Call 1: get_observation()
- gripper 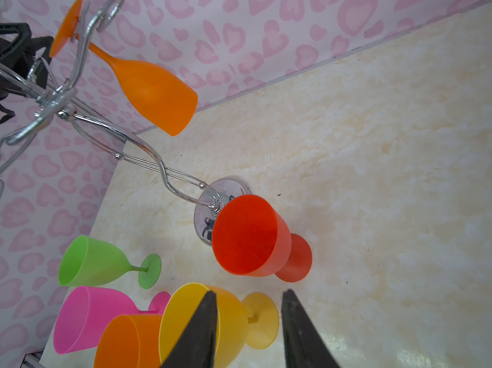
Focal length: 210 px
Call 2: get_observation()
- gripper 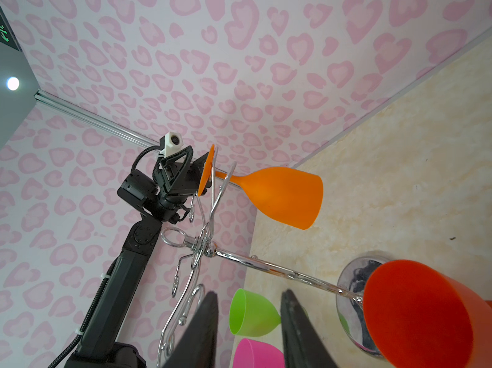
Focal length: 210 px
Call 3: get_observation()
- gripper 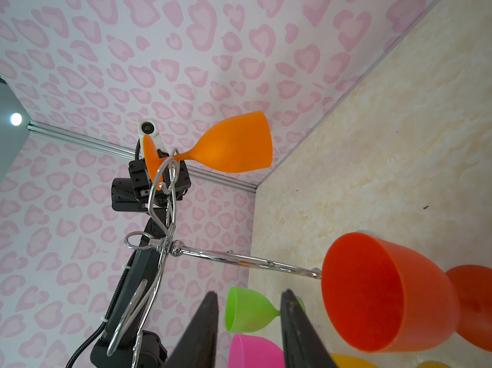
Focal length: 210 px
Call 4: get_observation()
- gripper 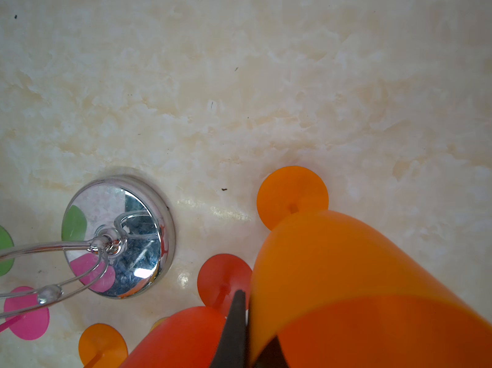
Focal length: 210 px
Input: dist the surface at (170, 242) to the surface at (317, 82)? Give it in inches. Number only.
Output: 9.7
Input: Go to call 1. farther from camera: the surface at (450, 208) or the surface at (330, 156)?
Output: surface at (330, 156)
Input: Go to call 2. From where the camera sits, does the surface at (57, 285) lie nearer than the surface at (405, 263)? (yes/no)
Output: no
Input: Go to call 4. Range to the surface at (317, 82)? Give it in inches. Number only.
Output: 9.1
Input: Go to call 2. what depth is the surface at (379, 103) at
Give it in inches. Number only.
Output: 20.4
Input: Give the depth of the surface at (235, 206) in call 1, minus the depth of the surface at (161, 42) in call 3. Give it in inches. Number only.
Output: -9.9
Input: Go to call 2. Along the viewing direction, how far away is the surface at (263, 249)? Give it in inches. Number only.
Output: 30.4
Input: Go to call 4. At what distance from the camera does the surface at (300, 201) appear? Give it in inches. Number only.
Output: 9.3
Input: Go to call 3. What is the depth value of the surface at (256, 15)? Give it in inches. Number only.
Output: 16.6
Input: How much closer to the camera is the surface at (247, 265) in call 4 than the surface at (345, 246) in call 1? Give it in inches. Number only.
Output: 2.6
